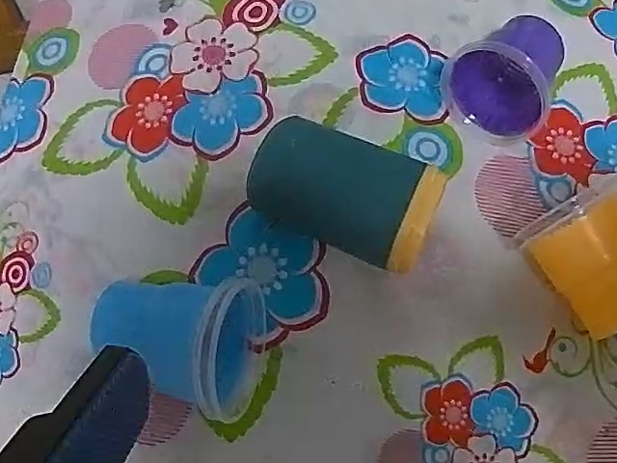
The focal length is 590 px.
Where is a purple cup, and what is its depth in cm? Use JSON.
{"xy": [517, 50], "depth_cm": 36.2}
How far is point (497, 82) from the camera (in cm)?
42.6
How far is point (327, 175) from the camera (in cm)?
33.3
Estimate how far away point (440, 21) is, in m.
0.473
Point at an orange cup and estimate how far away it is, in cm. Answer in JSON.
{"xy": [586, 247], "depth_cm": 32.1}
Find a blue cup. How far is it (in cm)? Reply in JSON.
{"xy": [195, 334], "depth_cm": 26.3}
